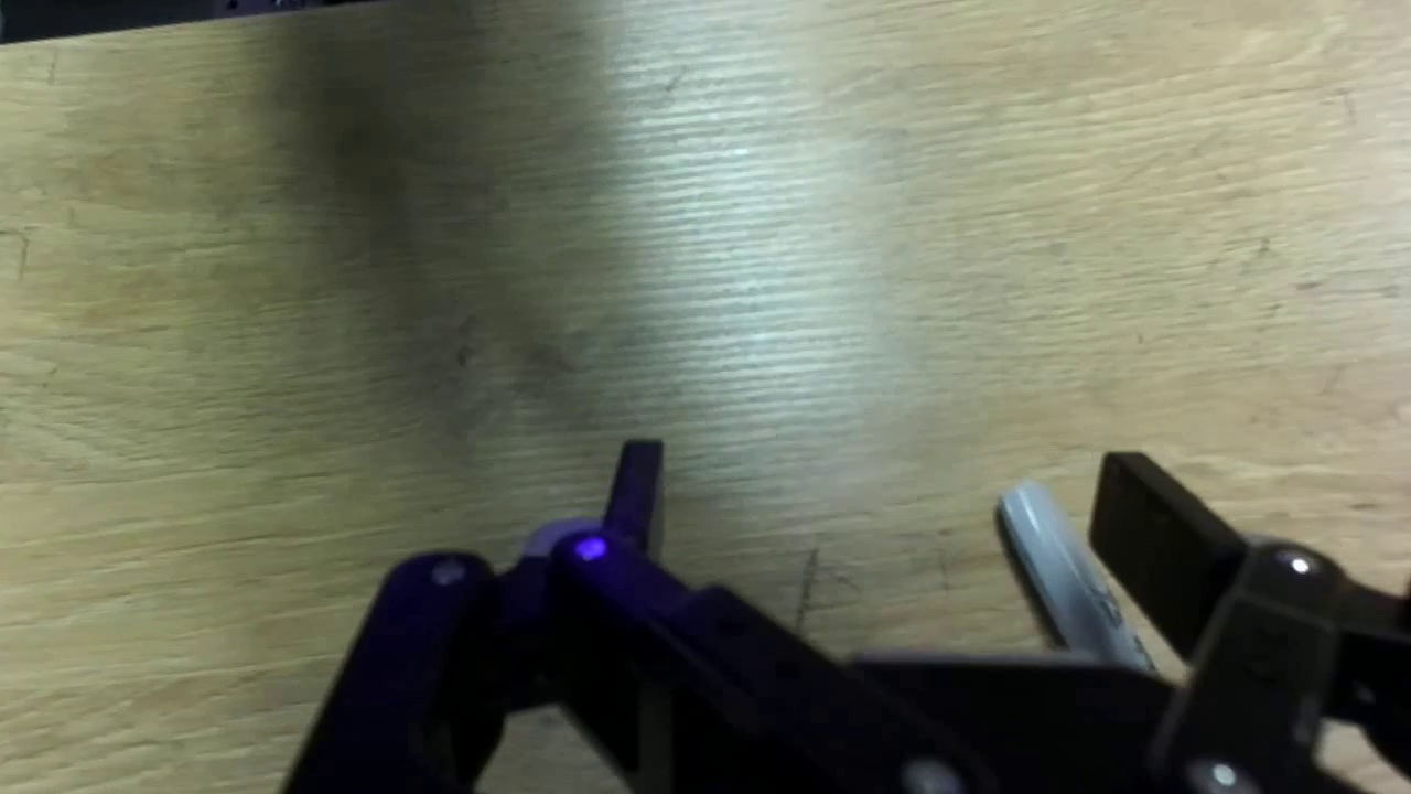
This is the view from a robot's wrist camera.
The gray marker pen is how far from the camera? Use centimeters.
Approximately 19.4 cm.
